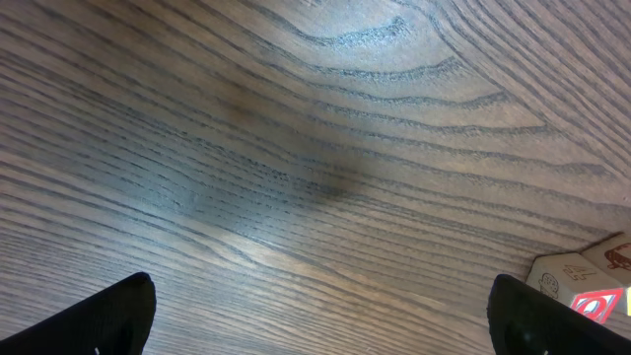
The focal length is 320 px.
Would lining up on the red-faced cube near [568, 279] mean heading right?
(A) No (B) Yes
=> (B) Yes
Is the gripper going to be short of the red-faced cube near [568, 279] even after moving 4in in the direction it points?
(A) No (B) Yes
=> (A) No
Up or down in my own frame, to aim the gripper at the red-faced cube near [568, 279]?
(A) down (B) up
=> (A) down
